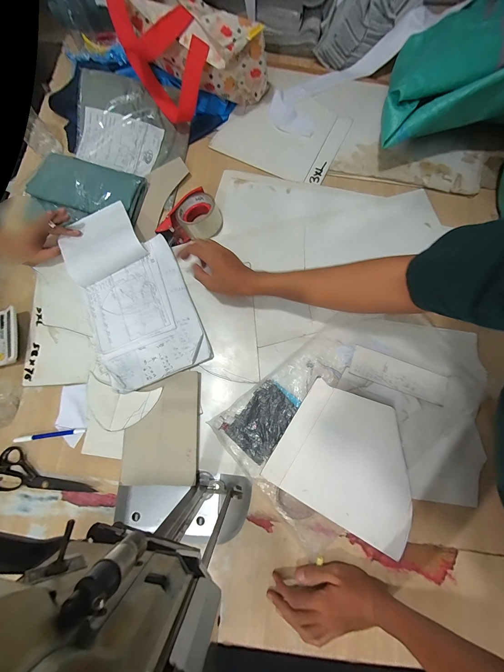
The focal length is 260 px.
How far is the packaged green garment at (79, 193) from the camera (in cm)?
62.9
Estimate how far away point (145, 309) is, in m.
0.551
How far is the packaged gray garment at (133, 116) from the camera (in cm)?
66.3
